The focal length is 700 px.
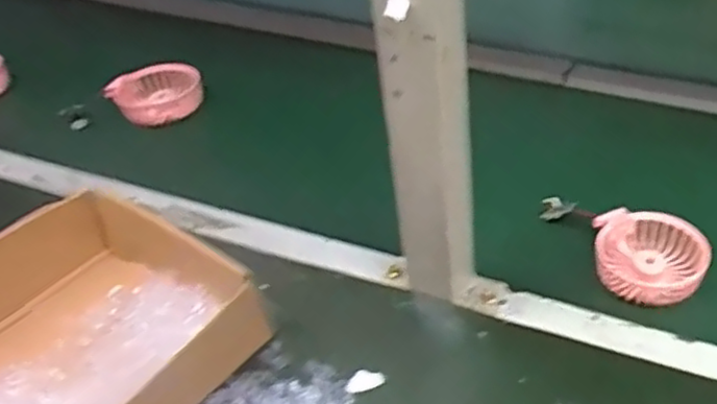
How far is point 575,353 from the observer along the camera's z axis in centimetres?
48.8

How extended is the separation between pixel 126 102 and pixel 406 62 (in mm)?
489

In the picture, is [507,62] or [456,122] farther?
[507,62]

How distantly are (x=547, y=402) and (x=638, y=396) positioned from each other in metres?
0.06

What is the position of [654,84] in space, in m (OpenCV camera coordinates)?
(0.353, -0.141, 0.794)

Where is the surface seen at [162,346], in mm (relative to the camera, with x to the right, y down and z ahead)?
(-135, 104, 529)

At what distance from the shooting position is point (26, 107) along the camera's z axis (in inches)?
35.03

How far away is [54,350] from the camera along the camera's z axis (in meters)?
0.55

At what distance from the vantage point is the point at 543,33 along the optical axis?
3.862 ft

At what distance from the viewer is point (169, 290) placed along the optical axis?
22.54 inches

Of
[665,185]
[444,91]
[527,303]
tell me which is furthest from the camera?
[665,185]

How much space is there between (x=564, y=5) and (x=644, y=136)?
448mm

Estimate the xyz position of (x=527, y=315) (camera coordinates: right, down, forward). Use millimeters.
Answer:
(133, 88, 529)

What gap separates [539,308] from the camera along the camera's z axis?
535 millimetres

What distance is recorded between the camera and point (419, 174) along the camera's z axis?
0.49 metres

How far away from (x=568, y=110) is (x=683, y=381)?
1.347 feet

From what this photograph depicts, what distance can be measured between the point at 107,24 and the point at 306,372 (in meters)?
0.71

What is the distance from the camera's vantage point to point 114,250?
643mm

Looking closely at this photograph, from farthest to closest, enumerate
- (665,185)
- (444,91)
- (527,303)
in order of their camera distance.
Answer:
(665,185)
(527,303)
(444,91)

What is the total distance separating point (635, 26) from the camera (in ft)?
3.69

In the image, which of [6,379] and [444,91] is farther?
[6,379]

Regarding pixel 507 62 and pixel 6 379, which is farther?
pixel 507 62

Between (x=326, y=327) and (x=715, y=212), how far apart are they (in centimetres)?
49.9
